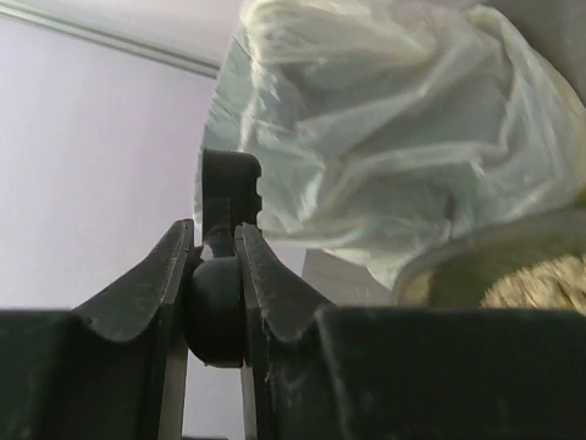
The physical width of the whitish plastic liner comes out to 382 mm.
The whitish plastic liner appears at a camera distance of 412 mm.
